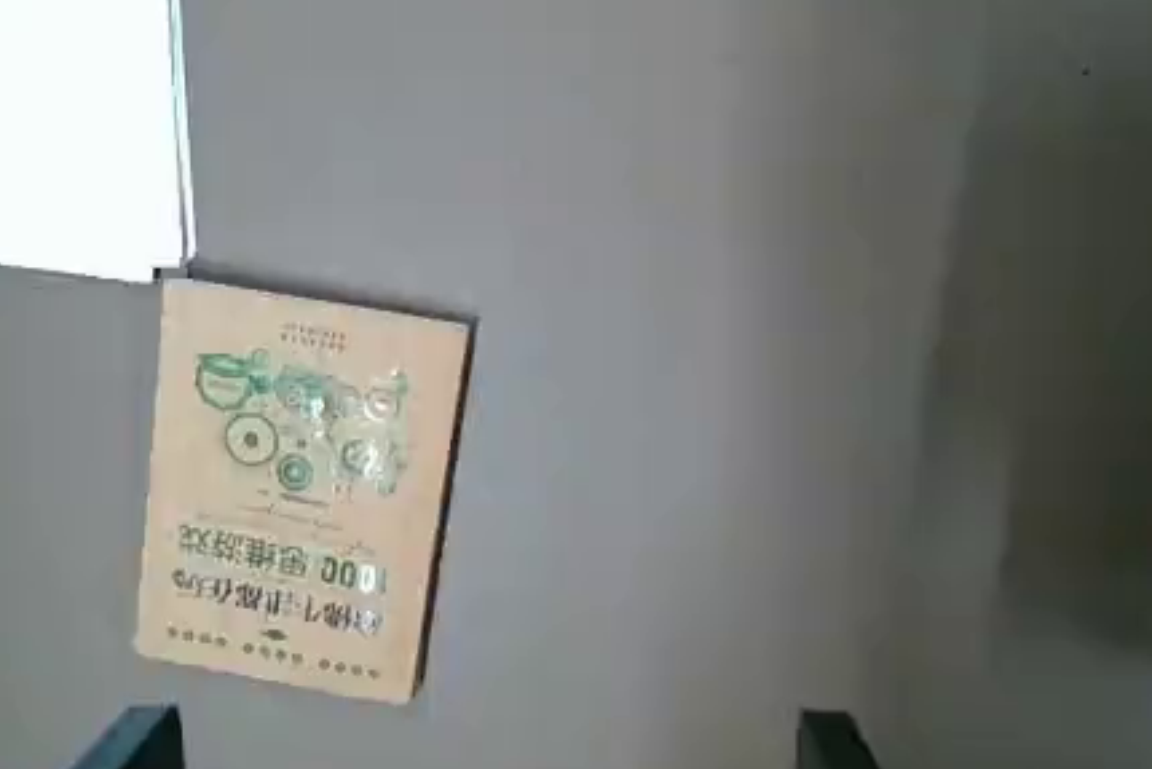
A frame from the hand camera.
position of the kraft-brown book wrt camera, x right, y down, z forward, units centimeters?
-13.8, 5.8, 59.3
